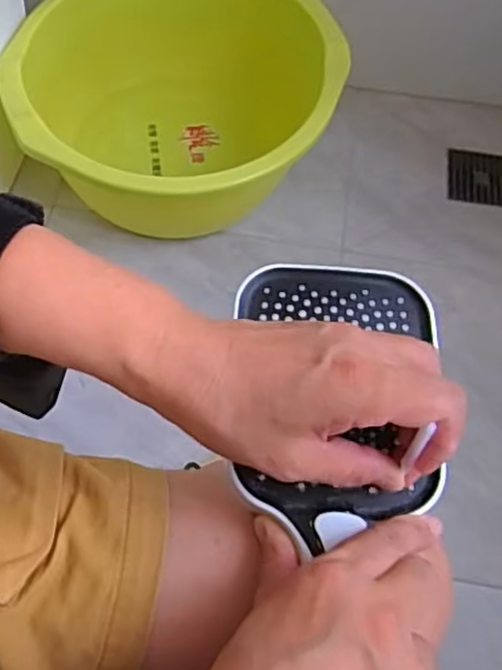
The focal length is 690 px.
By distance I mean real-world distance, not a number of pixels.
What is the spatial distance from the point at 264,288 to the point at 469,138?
85.3 cm

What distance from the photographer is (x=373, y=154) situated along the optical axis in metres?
1.06

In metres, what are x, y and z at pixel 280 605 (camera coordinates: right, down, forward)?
(0.010, 0.097, 0.250)

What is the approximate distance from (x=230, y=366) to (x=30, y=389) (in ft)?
0.36

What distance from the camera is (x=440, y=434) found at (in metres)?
0.27

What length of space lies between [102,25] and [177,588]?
2.868 feet

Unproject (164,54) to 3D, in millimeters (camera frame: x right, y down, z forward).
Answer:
(-128, -403, 980)

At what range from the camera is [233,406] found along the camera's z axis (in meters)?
0.26

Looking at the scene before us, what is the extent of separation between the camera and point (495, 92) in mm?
1083

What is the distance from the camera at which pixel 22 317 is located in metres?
0.25

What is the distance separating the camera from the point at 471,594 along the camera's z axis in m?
0.77

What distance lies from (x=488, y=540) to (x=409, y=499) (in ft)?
1.79

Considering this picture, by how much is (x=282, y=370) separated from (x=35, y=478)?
14.3 centimetres

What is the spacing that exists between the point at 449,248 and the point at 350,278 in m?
0.68

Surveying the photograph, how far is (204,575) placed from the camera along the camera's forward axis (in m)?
0.30

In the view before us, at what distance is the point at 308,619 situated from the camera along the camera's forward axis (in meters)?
0.24

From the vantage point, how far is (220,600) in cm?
30.5

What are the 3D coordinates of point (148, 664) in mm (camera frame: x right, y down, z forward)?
(-47, 149, 309)
